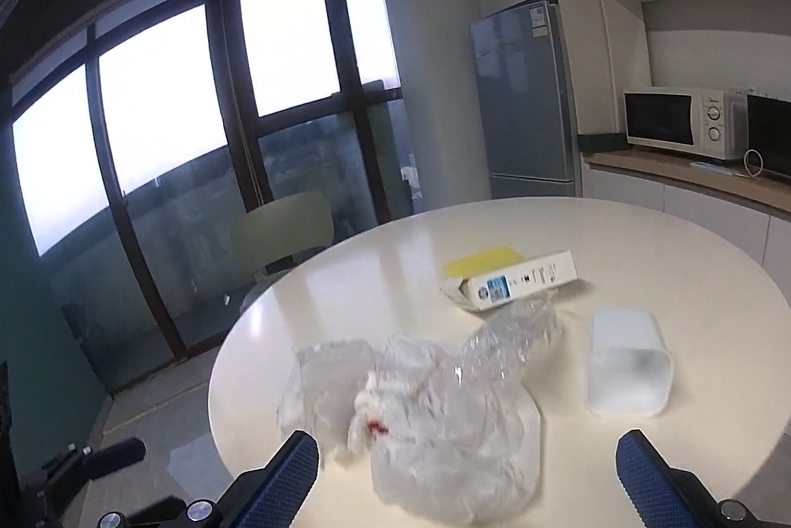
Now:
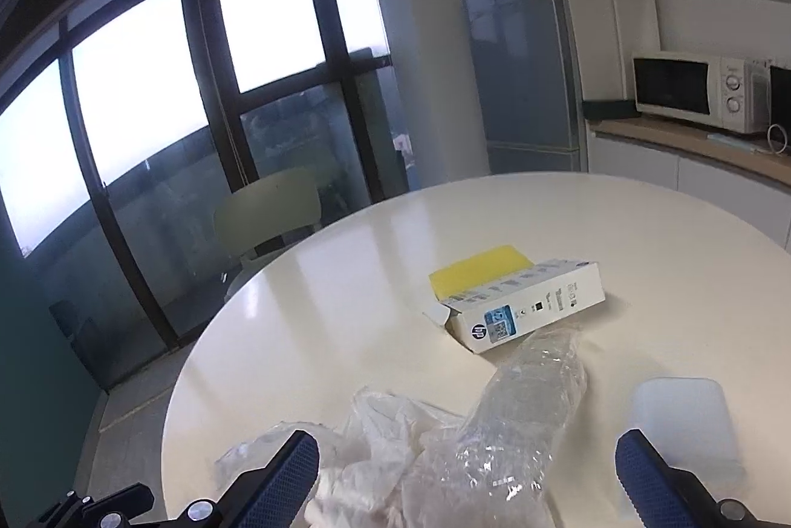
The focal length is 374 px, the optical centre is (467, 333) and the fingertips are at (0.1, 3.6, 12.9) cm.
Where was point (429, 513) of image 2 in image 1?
[449, 390]
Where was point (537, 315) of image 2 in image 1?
[525, 285]
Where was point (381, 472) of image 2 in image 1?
[414, 371]
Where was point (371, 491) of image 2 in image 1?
[407, 381]
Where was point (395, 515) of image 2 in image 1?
[423, 398]
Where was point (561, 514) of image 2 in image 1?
[542, 409]
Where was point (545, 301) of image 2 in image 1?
[531, 275]
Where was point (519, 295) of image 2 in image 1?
[512, 270]
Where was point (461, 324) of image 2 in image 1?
[470, 287]
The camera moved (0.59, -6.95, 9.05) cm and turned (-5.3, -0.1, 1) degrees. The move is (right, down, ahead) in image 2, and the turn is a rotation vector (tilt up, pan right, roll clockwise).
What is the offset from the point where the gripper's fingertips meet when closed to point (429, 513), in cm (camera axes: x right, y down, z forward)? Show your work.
Match in image 1: (449, 390)
Lens distortion: too large to triangulate
Depth by eye ≈ 16.2 cm
Right of the camera ≈ -1.8 cm
Down from the camera ≈ 8.5 cm
From the fingertips = (right, down, depth) − fingertips = (-1.8, 8.5, 16.2) − (0.1, 3.6, 12.9) = (-1.9, 4.9, 3.3) cm
Is that point where the fingertips would close? no
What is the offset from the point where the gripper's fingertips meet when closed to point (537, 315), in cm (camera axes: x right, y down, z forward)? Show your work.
Match in image 1: (525, 285)
Lens distortion: small
With the camera's turn undone = (525, 285) rotated by (5.3, 0.1, -1) degrees = (525, 248)
Disparity in y = 248 − 315 = -67 px
Pixels from centre = 248 − 333 = -85 px
Depth = (focal length × move down − pixels from centre × move ahead) ÷ disparity = (374 × (-6.95) − (-85) × 9.05) ÷ (-67) = (-2599.3 − (-769.25)) ÷ (-67) = -1830.05 ÷ (-67) = 27.3 cm
Right of the camera = (x − centre x) × depth ÷ focal length = (537 − 467) × 27.3 ÷ 374 = 5.1 cm
Down from the camera = (y − centre y) × depth ÷ focal length = (315 − 333) × 27.3 ÷ 374 = -1.3 cm
From the fingertips = (right, down, depth) − fingertips = (5.1, -1.3, 27.3) − (0.1, 3.6, 12.9) = (5.0, -4.9, 14.4) cm
Is that point where the fingertips would close? no
